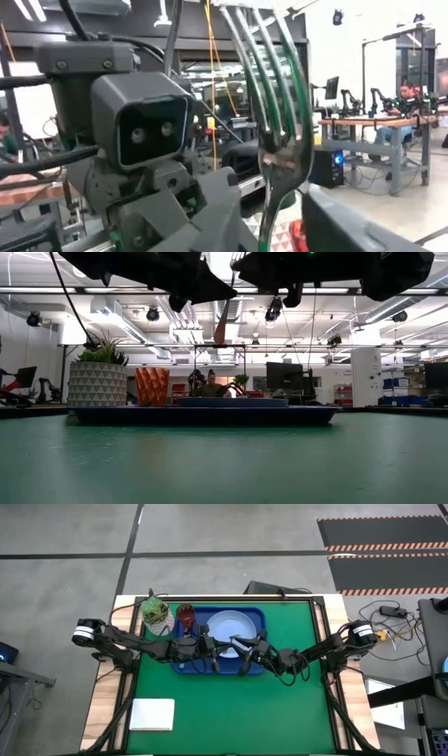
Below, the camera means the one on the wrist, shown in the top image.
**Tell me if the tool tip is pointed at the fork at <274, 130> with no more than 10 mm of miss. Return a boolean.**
false

